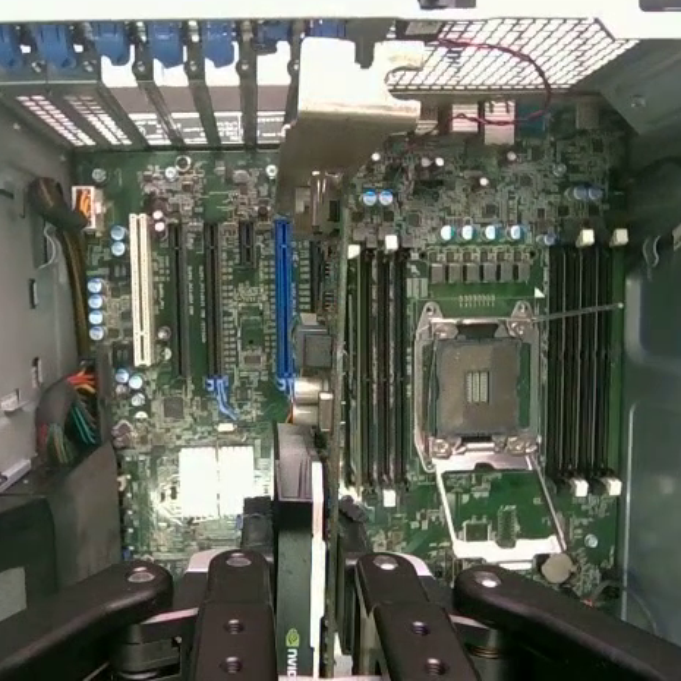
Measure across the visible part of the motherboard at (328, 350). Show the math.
True size ≈ 30.7 cm
Endpoints: (109, 350), (620, 350)
Size in pixels = 620 − 109 = 511 px
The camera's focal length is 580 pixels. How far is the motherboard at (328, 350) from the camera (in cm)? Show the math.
Distance from the camera = focal length × true size / size in pixels = 580 × 30.7 / 511 = 34.8 cm
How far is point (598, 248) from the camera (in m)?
0.335
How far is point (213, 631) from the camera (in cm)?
8.1
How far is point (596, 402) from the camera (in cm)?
34.8
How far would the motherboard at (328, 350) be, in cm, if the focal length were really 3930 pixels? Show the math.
Distance from the camera = focal length × true size / size in pixels = 3930 × 30.7 / 511 = 236.1 cm
